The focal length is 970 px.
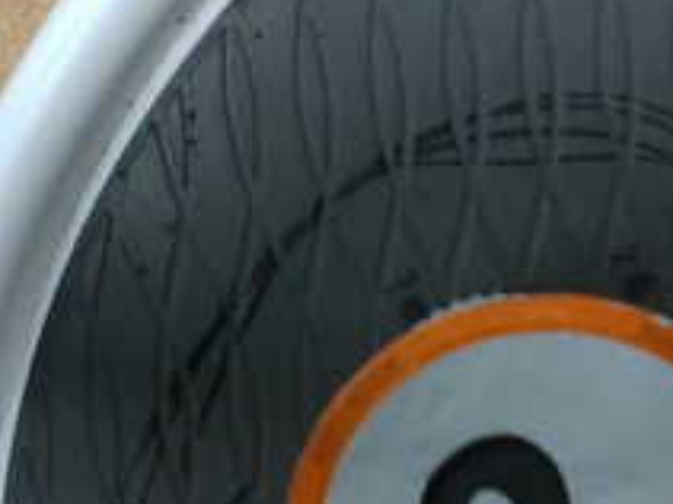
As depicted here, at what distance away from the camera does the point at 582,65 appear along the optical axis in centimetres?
13.0

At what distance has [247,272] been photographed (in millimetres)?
137

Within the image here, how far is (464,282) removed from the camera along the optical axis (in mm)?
135

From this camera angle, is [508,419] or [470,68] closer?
[508,419]

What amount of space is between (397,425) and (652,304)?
0.178 feet

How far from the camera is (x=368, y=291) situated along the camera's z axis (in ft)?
0.447

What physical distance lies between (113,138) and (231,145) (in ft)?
0.054

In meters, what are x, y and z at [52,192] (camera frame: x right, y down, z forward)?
(-0.039, -0.008, 0.132)

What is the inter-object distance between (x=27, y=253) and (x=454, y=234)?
5.9cm

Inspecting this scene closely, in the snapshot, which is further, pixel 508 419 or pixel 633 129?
pixel 633 129

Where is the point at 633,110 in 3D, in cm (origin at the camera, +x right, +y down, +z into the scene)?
(3.9, -1.9, 13.0)

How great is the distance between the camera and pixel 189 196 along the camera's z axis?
0.136 metres

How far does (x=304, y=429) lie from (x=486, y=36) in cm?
6.0

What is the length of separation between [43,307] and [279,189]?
0.125ft

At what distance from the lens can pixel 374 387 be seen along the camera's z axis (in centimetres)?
9.4

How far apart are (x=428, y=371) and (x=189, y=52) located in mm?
63

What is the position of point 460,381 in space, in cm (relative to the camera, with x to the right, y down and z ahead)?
(1.2, 1.2, 9.3)

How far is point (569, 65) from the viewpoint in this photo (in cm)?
13.0

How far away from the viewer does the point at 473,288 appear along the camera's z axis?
135 mm

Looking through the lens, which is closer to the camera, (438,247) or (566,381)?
(566,381)

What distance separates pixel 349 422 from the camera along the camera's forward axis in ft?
0.309
